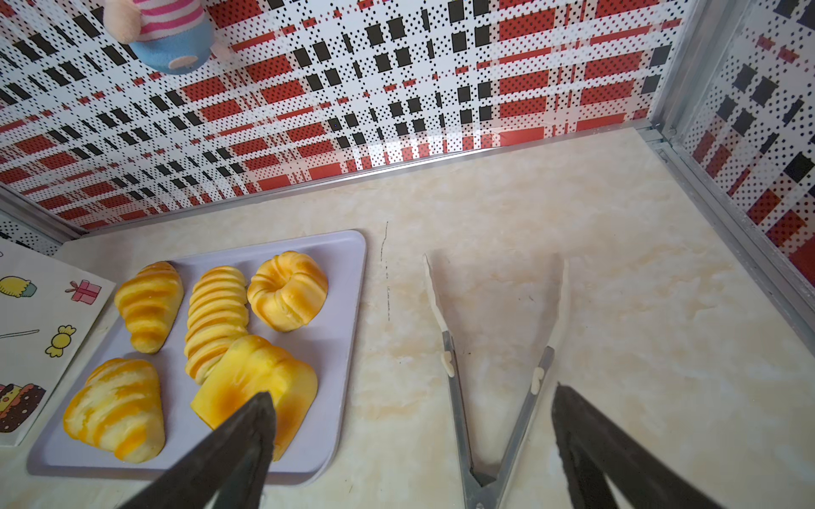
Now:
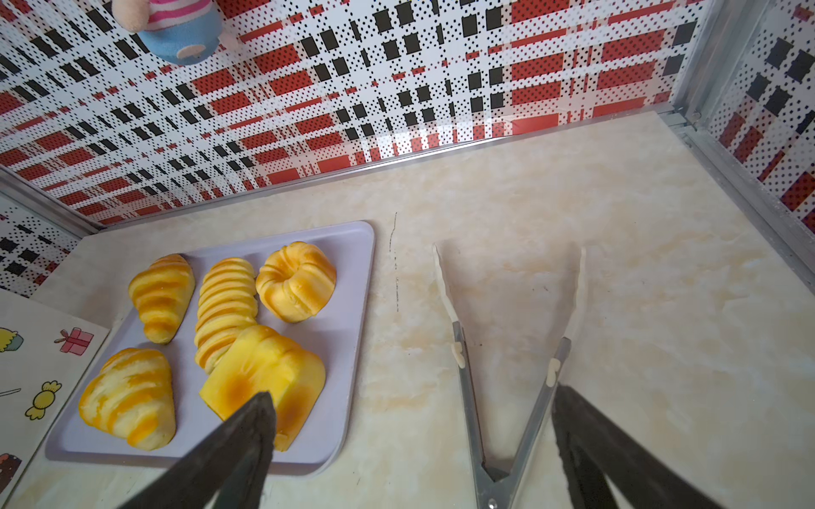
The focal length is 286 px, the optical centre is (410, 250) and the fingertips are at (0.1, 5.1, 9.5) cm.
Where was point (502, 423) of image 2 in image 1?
[489, 429]
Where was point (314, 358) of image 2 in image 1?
[307, 368]
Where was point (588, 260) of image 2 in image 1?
[570, 271]
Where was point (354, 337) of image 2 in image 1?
[346, 346]
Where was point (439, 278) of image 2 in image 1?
[429, 288]
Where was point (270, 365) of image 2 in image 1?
[262, 376]
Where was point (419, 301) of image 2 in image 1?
[409, 310]
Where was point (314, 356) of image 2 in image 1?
[306, 365]
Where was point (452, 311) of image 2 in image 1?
[442, 320]
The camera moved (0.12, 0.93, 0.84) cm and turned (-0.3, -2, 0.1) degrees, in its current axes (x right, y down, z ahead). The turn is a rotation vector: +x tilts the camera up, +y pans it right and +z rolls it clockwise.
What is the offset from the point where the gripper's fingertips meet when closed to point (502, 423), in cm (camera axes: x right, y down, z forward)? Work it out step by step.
Match in image 1: (489, 429)
Lens distortion: small
Corrected for the turn = (489, 429) rotated by (0.3, 2, -0.1) degrees = (500, 429)
Shift in y = 429 - 423 = 6 px, too small to triangulate
Depth by eye: about 23.2 cm
Right of the camera: about 7.5 cm
Down from the camera: about 13.1 cm
Offset = (right, down, depth) - fingertips = (7.5, 13.1, 23.2) - (0.1, 5.1, 9.5) = (7.4, 8.0, 13.7) cm
Would the fingertips close on that exact spot? no
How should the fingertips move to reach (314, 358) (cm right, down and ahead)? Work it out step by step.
Match in image 1: (307, 368)
Lens distortion: small
Corrected for the turn = (307, 368) rotated by (0.3, 2, -0.1) degrees = (319, 365)
Shift in y = 365 - 358 = 7 px, too small to triangulate
Depth by eye: about 27.9 cm
Right of the camera: about -9.3 cm
Down from the camera: about 9.9 cm
Offset = (right, down, depth) - fingertips = (-9.3, 9.9, 27.9) - (0.1, 5.1, 9.5) = (-9.4, 4.8, 18.4) cm
Would the fingertips close on that exact spot? no
